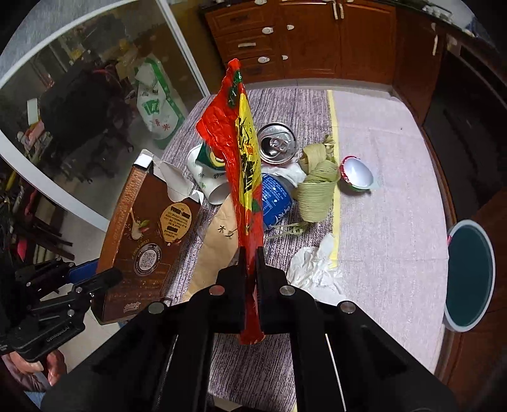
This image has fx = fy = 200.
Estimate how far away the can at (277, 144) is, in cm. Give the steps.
True size ≈ 5.6 cm
Endpoints: (273, 122), (281, 164)
Size in pixels = √((281 − 273)² + (164 − 122)²) = 43 px
Depth = focal length × true size ÷ size in pixels = 200 × 5.6 ÷ 43 = 26.0 cm
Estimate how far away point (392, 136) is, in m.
0.300
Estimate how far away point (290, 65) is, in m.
1.097
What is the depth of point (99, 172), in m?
1.398
